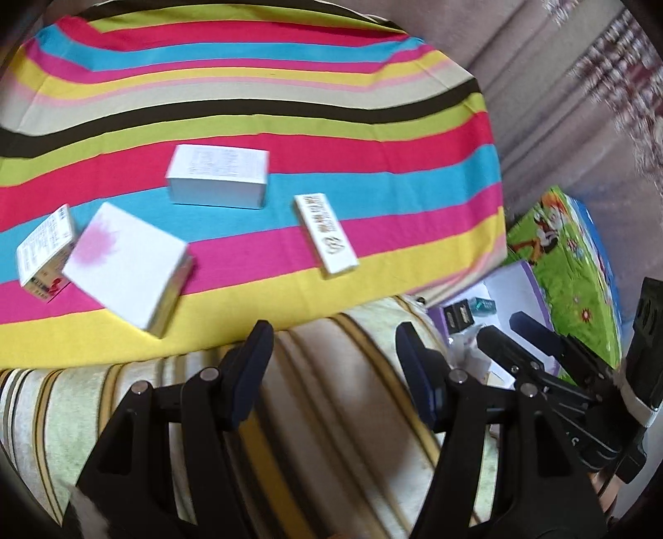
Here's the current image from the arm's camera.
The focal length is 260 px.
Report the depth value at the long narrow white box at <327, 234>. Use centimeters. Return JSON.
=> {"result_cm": 21.9}
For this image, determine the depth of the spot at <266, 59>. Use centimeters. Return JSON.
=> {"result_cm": 35.9}
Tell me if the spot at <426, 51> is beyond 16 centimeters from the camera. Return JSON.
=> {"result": true}
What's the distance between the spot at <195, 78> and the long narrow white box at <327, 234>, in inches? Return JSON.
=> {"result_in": 13.0}
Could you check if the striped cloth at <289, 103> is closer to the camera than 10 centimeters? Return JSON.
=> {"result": false}
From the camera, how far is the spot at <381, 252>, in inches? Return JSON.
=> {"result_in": 10.0}
